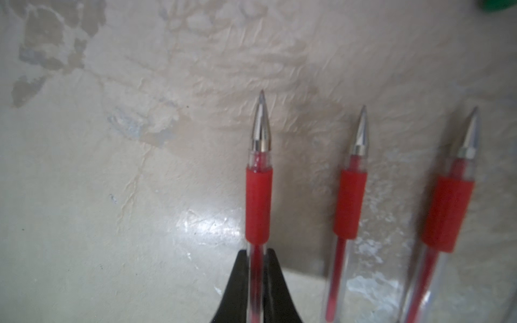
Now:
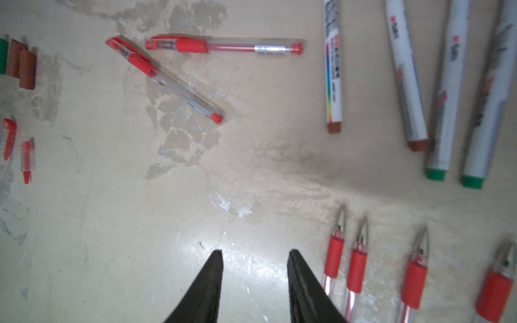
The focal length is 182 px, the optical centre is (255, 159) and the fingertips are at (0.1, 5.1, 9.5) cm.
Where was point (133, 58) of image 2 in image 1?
out of view
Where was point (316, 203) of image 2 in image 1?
[279, 101]
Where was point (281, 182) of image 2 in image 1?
[217, 74]
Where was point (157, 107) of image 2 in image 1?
out of view
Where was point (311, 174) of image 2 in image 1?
[266, 46]
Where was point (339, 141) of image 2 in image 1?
out of view
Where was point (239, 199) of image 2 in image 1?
[155, 116]
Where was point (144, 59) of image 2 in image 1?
out of view
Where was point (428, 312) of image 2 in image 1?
[463, 255]
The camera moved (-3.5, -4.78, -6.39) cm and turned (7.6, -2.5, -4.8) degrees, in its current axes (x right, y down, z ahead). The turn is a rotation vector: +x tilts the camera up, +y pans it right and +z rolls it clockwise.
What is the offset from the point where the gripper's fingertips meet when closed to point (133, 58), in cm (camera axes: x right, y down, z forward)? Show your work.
Match in image 1: out of view, so can't triangulate
Depth ≈ 18.2 cm
Right of the camera ≈ -12.2 cm
Down from the camera ≈ -9.4 cm
Offset = (right, down, depth) − fingertips = (-12.2, -9.4, 18.2) − (0.1, 5.1, 9.5) = (-12.3, -14.5, 8.7) cm
Between the fingers? no
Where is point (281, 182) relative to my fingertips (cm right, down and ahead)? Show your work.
Match in image 1: (217, 74)
Lens distortion: small
Corrected for the turn = (217, 74) rotated by (-7.6, 2.5, 4.8) degrees = (233, 100)
Shift in y = 100 − 182 = -82 px
Pixels from centre = 100 − 159 = -59 px
Depth = (focal length × move down − pixels from centre × move ahead) / shift = (182 × (-4.78) − (-59) × (-6.39)) / (-82) = (-869.96 − 377.01) / (-82) = -1246.97 / (-82) = 15.2 cm
Right of the camera = (x − centre x) × depth / focal length = (281 − 255) × 15.2 / 182 = 2.2 cm
Down from the camera = (y − centre y) × depth / focal length = (182 − 159) × 15.2 / 182 = 1.9 cm
Offset = (right, down, depth) − fingertips = (2.2, 1.9, 15.2) − (0.1, 5.1, 9.5) = (2.1, -3.2, 5.7) cm
Between the fingers? no
